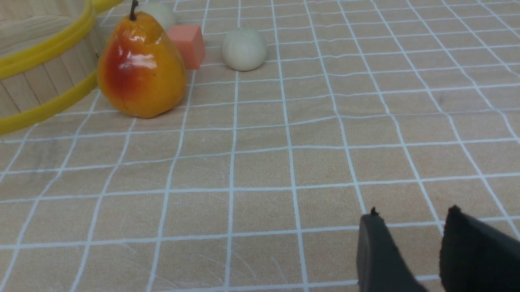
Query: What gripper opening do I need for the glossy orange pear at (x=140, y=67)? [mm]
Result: 78
